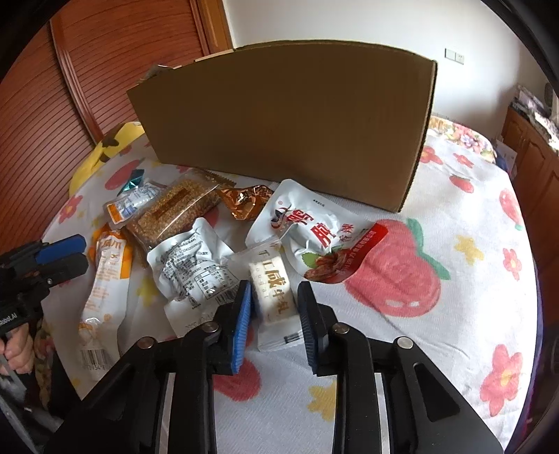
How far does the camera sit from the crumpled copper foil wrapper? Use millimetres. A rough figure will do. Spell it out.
one hundred fifty-six millimetres
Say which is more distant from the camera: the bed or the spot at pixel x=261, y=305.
not in this picture
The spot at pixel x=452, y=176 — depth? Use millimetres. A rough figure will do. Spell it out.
one hundred seventy-five millimetres
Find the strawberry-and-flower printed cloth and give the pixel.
x=436, y=314
